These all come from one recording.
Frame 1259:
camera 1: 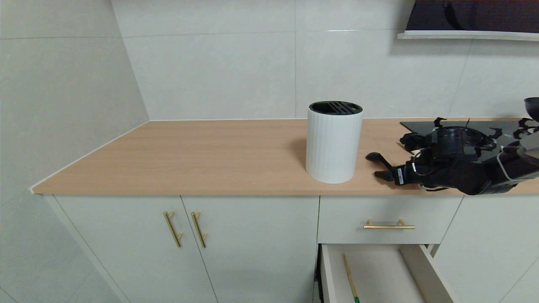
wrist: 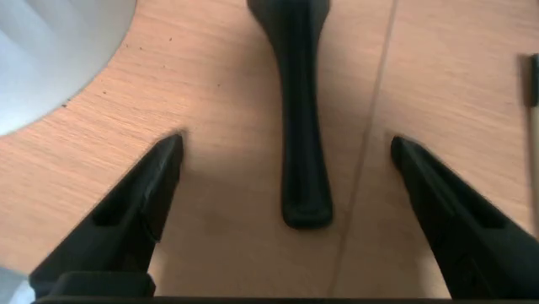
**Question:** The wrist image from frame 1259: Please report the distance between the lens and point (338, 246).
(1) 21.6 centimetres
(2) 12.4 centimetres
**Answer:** (2)

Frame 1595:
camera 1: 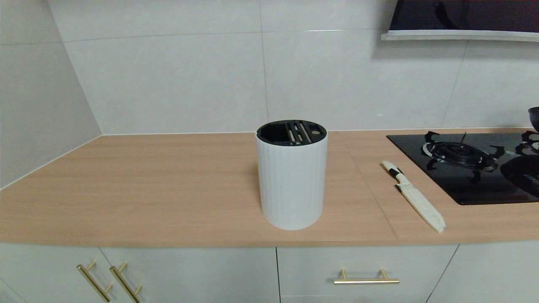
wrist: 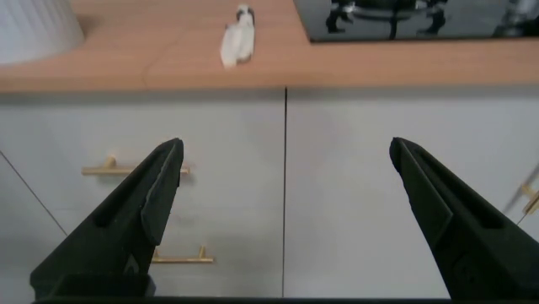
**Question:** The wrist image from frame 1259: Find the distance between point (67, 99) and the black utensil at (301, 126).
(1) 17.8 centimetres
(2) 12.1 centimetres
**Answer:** (2)

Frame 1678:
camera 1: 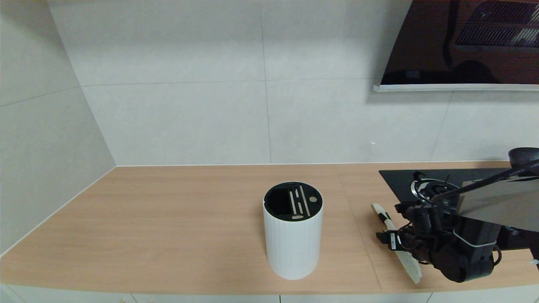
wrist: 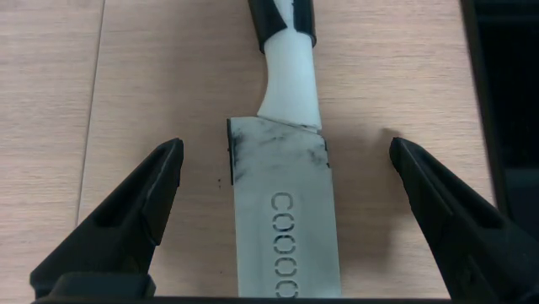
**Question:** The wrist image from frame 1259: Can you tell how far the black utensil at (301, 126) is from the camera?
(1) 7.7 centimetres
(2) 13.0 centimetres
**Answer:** (2)

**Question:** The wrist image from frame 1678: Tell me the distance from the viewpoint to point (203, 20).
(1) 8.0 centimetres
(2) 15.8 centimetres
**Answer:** (2)

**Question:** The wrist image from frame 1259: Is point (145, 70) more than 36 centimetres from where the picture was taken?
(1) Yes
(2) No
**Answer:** (2)

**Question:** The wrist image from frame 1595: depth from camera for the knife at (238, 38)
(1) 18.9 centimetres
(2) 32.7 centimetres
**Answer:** (2)

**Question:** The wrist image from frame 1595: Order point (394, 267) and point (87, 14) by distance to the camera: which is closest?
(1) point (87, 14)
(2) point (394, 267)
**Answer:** (1)

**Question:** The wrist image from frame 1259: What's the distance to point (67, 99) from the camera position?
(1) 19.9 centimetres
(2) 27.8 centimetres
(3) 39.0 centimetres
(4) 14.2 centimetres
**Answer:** (4)

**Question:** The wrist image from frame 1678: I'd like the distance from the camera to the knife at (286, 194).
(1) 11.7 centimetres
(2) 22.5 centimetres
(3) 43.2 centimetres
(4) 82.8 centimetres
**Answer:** (1)

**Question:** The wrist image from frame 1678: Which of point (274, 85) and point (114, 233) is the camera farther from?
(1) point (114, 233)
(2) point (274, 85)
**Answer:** (2)

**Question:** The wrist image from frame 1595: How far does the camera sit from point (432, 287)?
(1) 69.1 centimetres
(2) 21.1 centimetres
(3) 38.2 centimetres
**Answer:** (1)

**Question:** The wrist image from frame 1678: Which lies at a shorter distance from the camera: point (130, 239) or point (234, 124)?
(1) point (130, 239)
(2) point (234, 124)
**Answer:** (1)

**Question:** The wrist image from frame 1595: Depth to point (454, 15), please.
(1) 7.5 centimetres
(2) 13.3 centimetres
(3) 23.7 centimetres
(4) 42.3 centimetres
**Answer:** (4)

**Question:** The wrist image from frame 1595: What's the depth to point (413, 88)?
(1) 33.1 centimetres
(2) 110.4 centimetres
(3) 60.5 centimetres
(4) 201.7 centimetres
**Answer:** (1)

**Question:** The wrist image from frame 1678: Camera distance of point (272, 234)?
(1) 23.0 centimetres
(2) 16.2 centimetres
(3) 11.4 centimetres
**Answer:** (3)

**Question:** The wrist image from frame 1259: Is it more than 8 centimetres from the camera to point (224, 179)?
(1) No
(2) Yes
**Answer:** (2)

